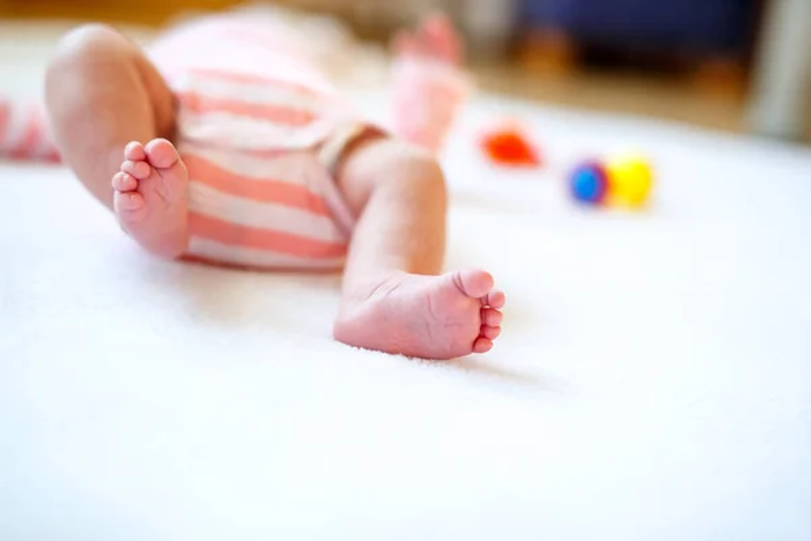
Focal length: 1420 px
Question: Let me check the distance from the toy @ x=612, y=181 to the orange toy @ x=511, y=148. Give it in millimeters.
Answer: 120 mm

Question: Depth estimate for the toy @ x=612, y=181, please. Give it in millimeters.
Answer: 953 mm

